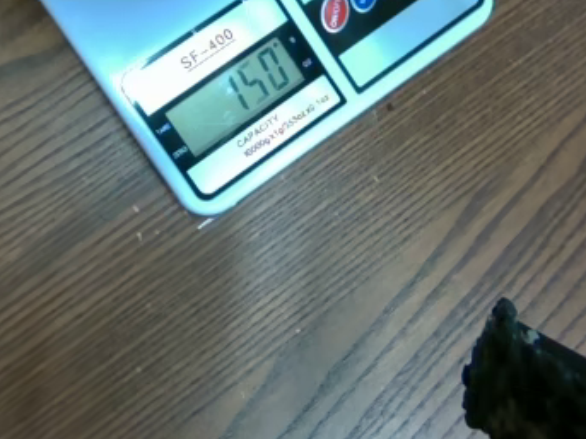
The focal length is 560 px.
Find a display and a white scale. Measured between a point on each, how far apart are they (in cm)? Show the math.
Display: at (258, 79), depth ≈ 21.0 cm
White scale: at (246, 33), depth ≈ 20.9 cm
Gap across the image ≈ 1.8 cm
Depth gap = 21.0 − 20.9 = 0.1 cm
Distance = √(gap across the image² + depth gap²) = √(1.8² + 0.1²) = 1.8 cm
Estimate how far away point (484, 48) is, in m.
0.238
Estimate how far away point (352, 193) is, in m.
0.227
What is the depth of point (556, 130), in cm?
23.7
